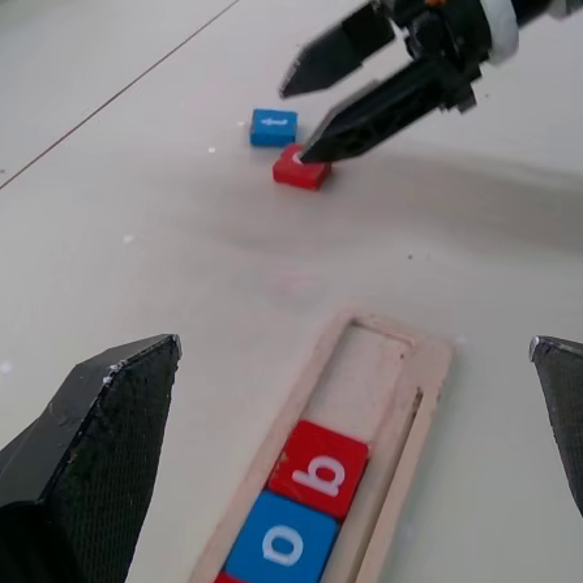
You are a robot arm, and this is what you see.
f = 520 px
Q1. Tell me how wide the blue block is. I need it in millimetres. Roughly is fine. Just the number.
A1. 30

